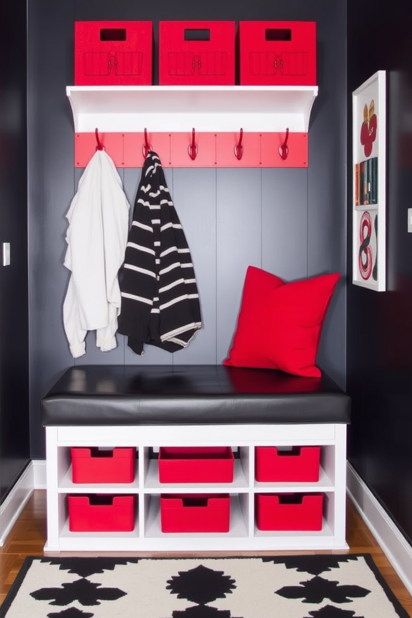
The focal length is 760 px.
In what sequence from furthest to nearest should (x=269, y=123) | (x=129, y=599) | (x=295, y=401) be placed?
1. (x=269, y=123)
2. (x=295, y=401)
3. (x=129, y=599)

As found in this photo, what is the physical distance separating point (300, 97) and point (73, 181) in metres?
1.14

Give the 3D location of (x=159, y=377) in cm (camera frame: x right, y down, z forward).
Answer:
(-20, 30, 335)

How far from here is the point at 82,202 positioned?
3504 millimetres

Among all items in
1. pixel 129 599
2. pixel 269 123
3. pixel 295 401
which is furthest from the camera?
pixel 269 123

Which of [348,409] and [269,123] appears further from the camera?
[269,123]

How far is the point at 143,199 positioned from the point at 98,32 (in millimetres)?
758

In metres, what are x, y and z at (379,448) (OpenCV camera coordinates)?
(0.71, 0.57, 3.11)

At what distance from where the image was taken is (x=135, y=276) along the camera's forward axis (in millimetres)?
3455

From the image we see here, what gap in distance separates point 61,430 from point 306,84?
1.84 metres

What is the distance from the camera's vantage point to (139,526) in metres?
3.02

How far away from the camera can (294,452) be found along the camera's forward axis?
10.5ft

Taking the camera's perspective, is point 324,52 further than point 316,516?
Yes

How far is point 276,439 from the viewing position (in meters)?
3.02

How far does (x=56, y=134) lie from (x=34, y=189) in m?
0.29

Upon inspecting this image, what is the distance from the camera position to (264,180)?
3.67 meters

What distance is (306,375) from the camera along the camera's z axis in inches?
130

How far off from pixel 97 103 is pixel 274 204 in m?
0.96

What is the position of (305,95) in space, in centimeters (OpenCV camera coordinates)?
(45, -96, 343)

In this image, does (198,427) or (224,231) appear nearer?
(198,427)

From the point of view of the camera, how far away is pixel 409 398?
2715 millimetres

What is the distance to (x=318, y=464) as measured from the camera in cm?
306

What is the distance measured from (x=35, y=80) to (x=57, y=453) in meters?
1.80
